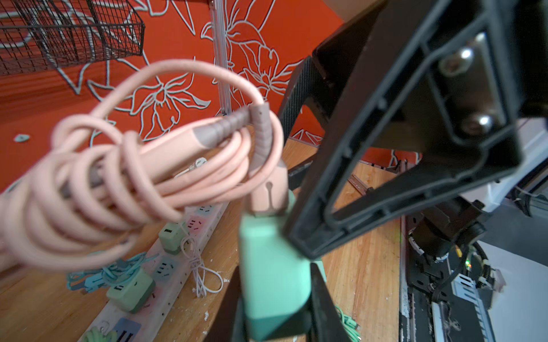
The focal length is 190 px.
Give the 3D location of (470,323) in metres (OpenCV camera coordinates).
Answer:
(0.309, 0.240, 0.309)

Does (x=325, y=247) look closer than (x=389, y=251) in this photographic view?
Yes

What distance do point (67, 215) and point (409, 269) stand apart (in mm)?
471

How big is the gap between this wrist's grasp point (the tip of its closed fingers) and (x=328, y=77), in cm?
10.5

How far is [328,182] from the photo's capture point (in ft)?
0.199

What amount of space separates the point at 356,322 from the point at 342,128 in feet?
1.162

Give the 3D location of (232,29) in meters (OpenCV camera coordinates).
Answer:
(-0.169, -0.461, 0.701)

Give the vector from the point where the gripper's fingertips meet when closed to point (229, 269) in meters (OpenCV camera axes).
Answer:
(-0.088, 0.128, 0.255)

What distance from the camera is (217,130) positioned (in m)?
0.060

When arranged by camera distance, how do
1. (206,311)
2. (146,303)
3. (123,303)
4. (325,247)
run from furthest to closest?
(206,311), (146,303), (123,303), (325,247)

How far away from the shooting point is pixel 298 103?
109mm

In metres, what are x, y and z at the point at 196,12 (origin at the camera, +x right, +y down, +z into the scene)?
(-0.269, -0.467, 0.629)

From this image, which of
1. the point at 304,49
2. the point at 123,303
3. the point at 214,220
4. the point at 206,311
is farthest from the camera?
the point at 304,49

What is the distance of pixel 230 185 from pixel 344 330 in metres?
0.054

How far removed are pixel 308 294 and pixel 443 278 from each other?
1.449 feet

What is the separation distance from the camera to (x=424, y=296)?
0.338 meters

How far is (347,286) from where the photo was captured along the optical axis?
340 mm

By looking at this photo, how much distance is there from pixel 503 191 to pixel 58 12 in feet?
2.628

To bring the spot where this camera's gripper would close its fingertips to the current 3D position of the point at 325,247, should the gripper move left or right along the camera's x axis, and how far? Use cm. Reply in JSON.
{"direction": "right", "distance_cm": 1.7}

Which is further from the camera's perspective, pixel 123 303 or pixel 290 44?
pixel 290 44

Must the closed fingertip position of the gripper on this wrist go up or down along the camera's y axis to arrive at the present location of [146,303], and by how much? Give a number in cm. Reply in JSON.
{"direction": "down", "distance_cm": 13.7}

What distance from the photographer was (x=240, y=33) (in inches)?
27.36

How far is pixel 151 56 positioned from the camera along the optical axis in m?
0.552

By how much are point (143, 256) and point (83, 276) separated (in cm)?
8.4

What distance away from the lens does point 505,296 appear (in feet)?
1.108

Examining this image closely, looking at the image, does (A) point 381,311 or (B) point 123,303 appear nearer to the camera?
(B) point 123,303

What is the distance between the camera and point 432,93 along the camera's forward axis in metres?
0.061
